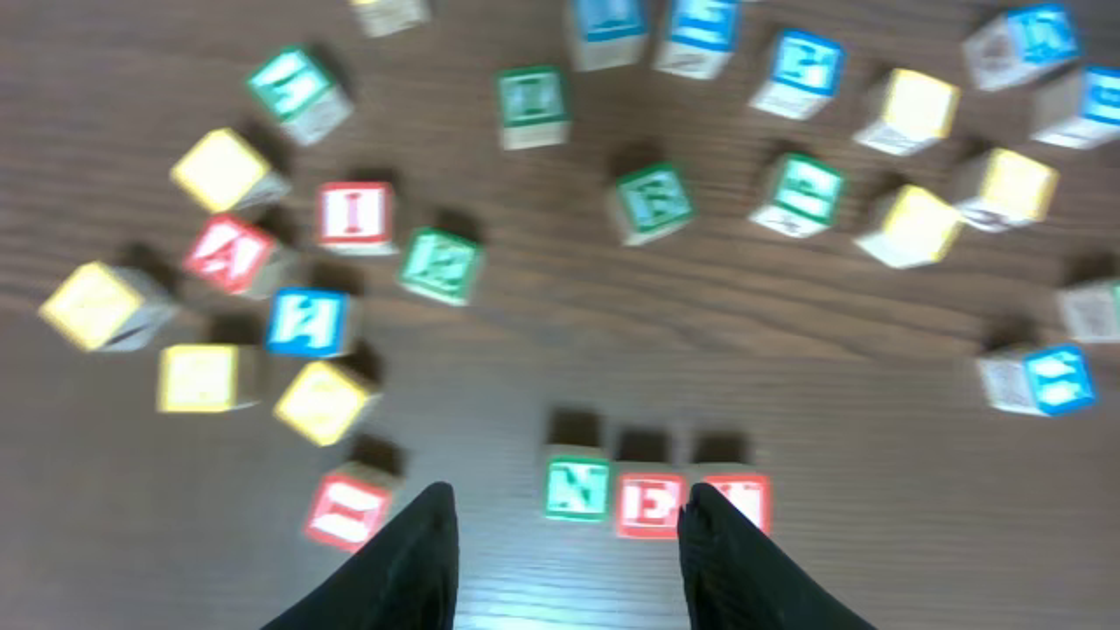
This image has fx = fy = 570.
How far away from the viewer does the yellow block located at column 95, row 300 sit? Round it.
~10 inches

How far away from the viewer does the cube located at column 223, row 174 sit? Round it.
~10 inches

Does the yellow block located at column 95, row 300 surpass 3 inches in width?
nope

